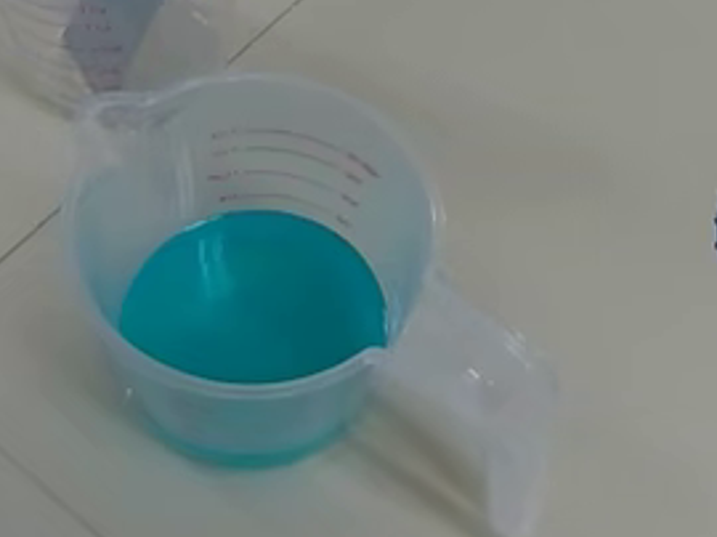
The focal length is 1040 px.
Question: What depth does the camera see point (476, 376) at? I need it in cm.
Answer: around 24.8 centimetres

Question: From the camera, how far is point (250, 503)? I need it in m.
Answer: around 0.313 metres

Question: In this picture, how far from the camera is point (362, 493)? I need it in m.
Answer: around 0.317 metres

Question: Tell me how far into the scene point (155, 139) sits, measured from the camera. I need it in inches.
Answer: around 11.1 inches

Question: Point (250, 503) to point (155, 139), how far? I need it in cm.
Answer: around 11.0 centimetres

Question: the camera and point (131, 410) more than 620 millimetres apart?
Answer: no

